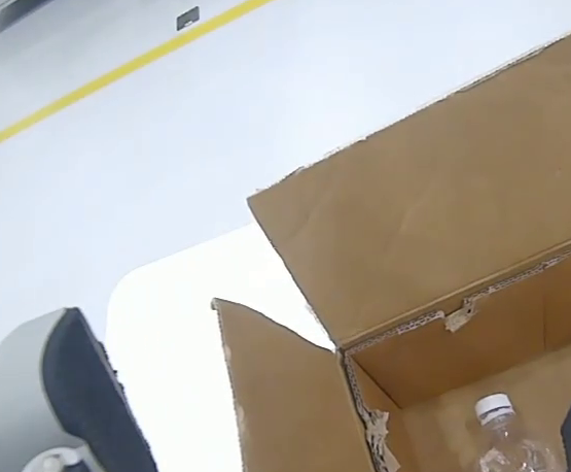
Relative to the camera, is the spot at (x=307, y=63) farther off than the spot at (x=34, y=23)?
nope
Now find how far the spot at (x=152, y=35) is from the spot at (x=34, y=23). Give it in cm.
110 cm
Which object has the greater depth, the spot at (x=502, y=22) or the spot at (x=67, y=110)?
the spot at (x=67, y=110)
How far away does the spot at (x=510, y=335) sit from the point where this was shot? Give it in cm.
37 cm
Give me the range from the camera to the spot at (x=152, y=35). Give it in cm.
243 cm
